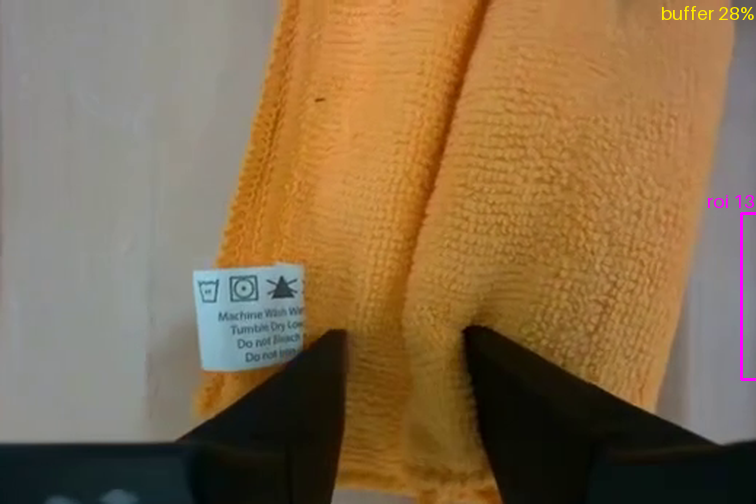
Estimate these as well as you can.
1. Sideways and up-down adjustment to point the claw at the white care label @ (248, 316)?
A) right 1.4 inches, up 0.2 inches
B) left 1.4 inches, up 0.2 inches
B
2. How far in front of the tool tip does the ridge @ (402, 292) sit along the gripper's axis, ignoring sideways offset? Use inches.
0.3 inches
